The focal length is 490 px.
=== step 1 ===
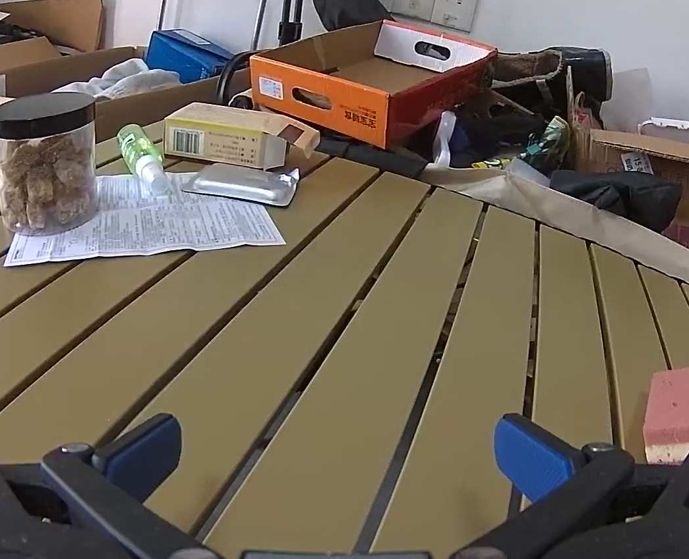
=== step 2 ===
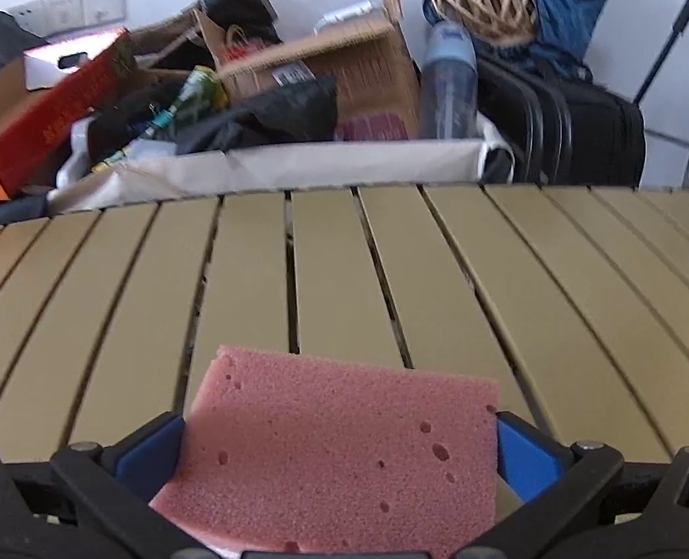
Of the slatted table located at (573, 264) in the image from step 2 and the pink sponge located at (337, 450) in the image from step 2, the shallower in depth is the pink sponge.
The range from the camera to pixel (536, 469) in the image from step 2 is 11 centimeters.
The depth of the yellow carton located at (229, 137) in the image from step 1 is 45 centimeters.
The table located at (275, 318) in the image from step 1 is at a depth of 29 centimeters.
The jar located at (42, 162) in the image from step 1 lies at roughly 30 centimeters from the camera.
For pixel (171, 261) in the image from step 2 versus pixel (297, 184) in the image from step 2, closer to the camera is pixel (171, 261) in the image from step 2.
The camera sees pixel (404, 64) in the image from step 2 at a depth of 55 centimeters.
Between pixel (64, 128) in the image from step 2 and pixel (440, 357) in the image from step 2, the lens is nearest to pixel (440, 357) in the image from step 2.
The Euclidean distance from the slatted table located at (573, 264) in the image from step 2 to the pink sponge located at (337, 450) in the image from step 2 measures 27 centimeters.
